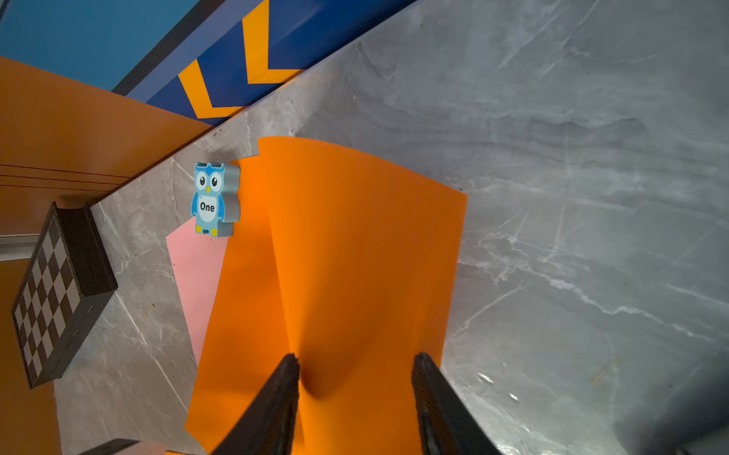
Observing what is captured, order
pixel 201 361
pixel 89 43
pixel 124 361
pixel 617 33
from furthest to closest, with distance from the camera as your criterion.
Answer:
pixel 124 361 → pixel 201 361 → pixel 89 43 → pixel 617 33

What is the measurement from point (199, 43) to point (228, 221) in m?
0.14

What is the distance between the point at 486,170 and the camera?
6.56 inches

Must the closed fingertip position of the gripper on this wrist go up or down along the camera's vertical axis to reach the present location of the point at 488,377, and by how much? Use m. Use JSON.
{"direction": "down", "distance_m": 0.045}

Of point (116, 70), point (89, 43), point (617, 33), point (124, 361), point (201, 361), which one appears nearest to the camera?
point (617, 33)

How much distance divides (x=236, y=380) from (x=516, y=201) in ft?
1.00

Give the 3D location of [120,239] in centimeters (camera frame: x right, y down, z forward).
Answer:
(-35.2, 2.5, 38.0)

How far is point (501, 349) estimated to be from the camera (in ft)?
0.54

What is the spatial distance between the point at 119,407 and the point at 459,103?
600 millimetres

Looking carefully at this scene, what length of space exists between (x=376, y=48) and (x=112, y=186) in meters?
0.47

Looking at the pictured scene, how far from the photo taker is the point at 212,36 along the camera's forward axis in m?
0.20

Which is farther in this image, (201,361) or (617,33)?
(201,361)

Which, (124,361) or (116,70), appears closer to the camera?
(116,70)

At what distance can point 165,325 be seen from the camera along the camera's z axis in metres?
0.33

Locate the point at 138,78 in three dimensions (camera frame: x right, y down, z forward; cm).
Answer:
(-18.8, -11.5, 21.9)

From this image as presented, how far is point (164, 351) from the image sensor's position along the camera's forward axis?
336mm

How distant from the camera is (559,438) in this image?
152 millimetres

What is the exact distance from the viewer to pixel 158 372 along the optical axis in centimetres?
34.4

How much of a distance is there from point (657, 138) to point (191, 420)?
18.63 inches

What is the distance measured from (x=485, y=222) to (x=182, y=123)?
330mm

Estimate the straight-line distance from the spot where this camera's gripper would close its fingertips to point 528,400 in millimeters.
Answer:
135

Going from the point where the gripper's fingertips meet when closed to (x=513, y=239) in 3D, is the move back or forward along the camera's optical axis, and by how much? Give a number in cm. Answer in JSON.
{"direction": "forward", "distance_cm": 6.6}

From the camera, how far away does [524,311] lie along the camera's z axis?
0.16 meters

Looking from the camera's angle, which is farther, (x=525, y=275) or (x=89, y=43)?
(x=89, y=43)

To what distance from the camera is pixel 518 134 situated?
159 millimetres

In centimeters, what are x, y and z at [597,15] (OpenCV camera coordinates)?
(13.4, -10.7, 14.1)

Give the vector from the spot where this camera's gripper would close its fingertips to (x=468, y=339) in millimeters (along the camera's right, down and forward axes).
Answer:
(75, 24, 78)
